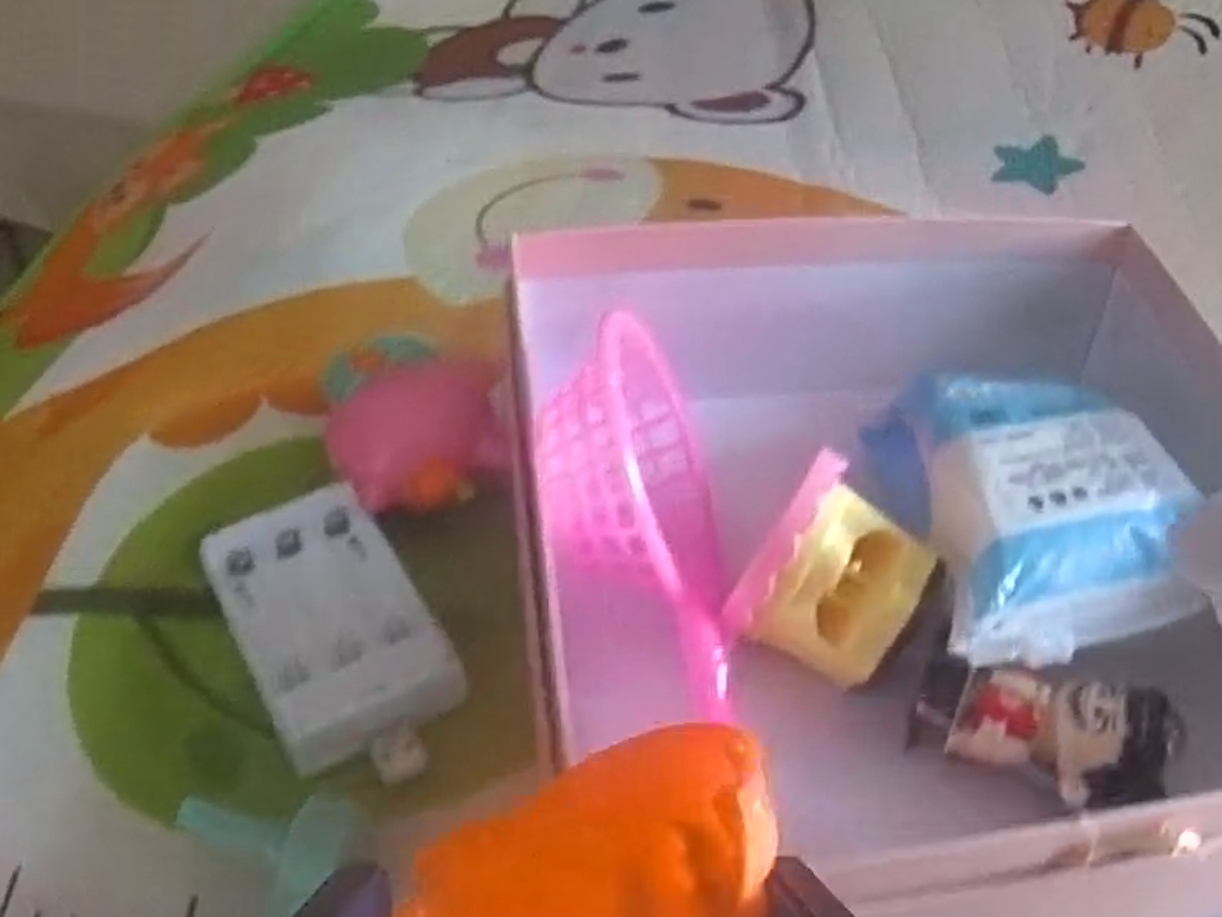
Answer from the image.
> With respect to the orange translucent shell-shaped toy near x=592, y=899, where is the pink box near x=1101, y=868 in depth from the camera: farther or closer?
Farther.
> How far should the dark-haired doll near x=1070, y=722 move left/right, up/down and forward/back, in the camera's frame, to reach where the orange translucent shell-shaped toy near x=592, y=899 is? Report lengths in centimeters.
Left: 11.5 centimetres, down: 0.6 centimetres and back: 12.4 centimetres.
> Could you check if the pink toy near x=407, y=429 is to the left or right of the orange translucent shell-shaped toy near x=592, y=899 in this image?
Left.
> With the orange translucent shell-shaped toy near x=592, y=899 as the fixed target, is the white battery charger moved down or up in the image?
Down.
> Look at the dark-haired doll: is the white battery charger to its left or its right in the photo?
Left.
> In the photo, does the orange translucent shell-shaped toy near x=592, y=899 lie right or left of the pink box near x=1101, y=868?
Left.
